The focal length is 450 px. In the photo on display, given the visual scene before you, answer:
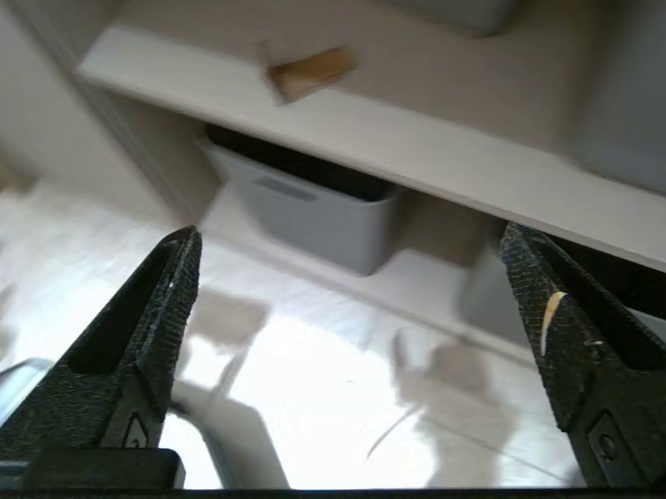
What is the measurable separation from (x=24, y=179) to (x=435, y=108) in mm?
899

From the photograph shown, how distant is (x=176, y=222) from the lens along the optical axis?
31.36 inches

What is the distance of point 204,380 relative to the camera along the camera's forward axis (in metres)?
0.779

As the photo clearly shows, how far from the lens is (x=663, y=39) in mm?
258

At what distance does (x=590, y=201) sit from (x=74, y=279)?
0.868 m

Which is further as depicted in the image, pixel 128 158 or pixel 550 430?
pixel 550 430

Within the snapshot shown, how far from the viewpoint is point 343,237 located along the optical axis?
644 mm

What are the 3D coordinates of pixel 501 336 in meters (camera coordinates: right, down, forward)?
(0.261, 0.134, 0.708)

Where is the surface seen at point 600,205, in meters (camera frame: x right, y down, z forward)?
(0.218, -0.036, 0.375)

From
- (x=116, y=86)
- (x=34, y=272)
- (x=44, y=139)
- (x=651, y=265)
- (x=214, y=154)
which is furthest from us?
(x=34, y=272)

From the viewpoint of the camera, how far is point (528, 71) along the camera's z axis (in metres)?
0.429

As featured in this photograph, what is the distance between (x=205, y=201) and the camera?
828mm

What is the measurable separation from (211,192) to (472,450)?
0.623 metres

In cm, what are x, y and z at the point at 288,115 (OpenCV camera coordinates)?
(-4.2, -12.8, 43.1)

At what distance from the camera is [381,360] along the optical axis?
2.540ft

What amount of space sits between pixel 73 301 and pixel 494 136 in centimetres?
80.3

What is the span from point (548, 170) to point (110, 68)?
0.441 meters

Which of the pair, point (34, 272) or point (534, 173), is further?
point (34, 272)

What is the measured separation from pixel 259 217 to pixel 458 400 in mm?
439

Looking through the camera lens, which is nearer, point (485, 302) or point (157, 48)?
point (157, 48)

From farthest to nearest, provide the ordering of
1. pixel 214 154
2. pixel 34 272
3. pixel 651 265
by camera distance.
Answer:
pixel 34 272 > pixel 214 154 > pixel 651 265

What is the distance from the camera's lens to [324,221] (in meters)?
0.614

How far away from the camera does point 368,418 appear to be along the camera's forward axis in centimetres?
74.2
